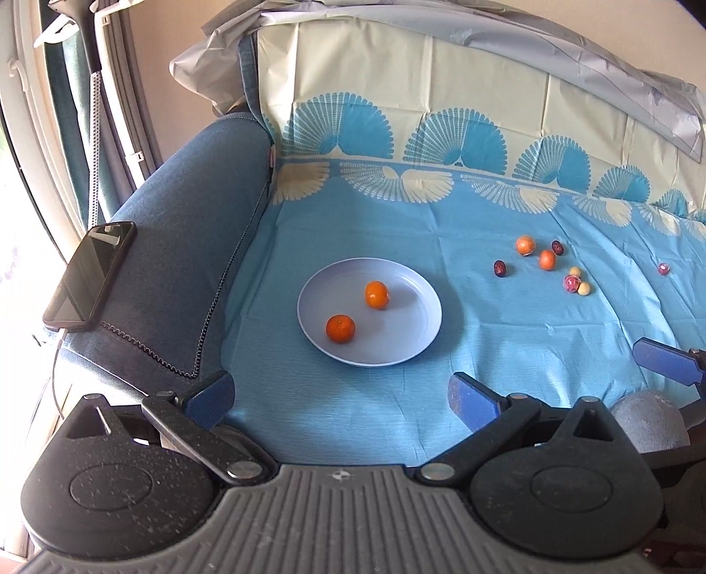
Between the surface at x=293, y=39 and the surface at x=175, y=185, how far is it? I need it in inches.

18.4 inches

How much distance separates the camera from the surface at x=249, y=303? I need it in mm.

467 millimetres

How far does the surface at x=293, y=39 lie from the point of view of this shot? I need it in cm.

58.0 centimetres

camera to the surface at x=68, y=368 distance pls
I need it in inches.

9.9 inches

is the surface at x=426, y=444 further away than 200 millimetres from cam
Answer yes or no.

Yes

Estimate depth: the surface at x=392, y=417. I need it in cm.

36.0 centimetres

